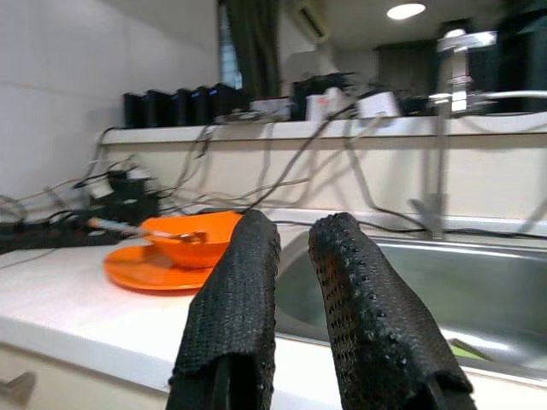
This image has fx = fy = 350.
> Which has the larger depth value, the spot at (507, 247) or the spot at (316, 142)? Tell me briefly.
The farther one is the spot at (316, 142).
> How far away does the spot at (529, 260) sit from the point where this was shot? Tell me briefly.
Its depth is about 0.56 meters.
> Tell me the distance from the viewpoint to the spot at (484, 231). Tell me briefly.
It's about 0.66 meters away.
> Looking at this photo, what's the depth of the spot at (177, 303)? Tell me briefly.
0.42 meters.
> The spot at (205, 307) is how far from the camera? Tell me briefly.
Close to 0.06 meters.
